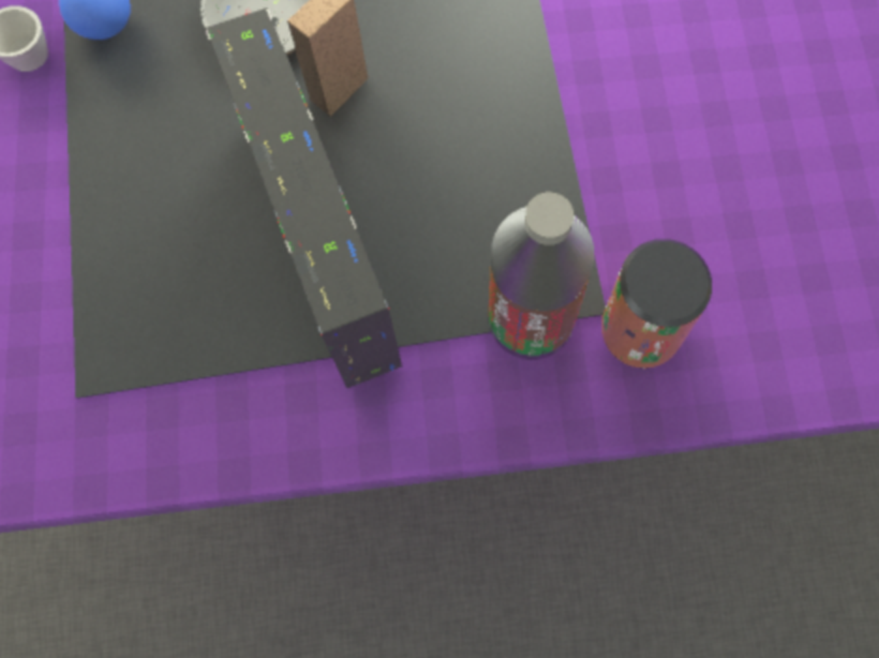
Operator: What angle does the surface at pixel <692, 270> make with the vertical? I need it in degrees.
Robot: 89°.
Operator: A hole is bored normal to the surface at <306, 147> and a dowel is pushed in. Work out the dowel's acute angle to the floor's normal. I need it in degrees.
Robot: 0°.
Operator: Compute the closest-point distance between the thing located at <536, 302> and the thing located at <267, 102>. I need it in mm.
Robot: 75 millimetres.
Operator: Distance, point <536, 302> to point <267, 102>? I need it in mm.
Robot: 238 millimetres.
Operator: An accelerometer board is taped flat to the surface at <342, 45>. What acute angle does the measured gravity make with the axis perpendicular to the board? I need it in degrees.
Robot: 90°.
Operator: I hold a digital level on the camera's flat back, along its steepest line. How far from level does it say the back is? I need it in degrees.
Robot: 17°.
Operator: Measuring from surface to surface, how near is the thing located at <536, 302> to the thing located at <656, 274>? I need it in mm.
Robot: 22 millimetres.
